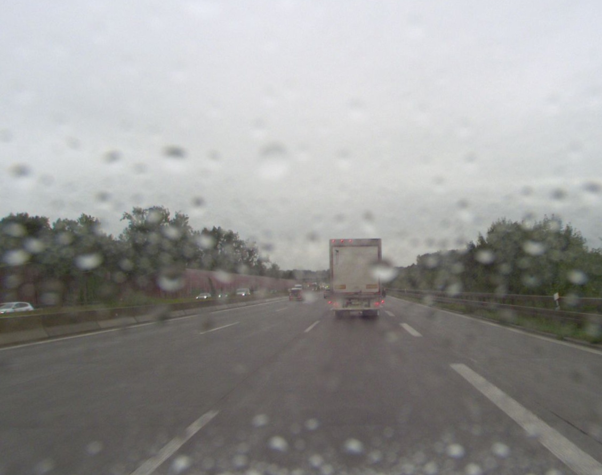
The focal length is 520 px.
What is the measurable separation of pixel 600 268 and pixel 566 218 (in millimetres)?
4208

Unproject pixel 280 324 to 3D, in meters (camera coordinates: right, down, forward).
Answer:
(-0.85, 3.71, 22.11)

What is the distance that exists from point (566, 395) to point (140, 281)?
7722 centimetres

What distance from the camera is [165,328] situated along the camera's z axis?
20.9 metres

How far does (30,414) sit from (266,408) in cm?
291

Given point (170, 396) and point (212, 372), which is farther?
point (212, 372)

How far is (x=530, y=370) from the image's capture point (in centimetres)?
866

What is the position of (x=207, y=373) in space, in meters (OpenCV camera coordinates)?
(-1.66, 2.43, 9.30)

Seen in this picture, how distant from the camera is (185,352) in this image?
12.7 metres

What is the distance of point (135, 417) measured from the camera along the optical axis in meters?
6.19

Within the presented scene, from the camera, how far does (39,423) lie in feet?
20.3

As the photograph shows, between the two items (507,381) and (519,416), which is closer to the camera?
(519,416)

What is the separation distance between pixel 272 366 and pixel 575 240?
26.7 meters

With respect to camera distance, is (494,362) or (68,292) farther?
(68,292)

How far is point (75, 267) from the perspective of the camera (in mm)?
71090

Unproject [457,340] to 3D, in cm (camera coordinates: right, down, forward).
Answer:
(440, 283, 1397)

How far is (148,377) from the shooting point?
9.06 metres

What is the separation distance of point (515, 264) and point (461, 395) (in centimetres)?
3296

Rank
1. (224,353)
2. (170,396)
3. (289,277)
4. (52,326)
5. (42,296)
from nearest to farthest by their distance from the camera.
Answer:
1. (170,396)
2. (224,353)
3. (52,326)
4. (289,277)
5. (42,296)

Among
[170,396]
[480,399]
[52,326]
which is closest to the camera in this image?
[480,399]

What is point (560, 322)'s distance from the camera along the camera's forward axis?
53.6ft

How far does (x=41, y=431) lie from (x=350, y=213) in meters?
20.0

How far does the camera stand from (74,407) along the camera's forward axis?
692cm
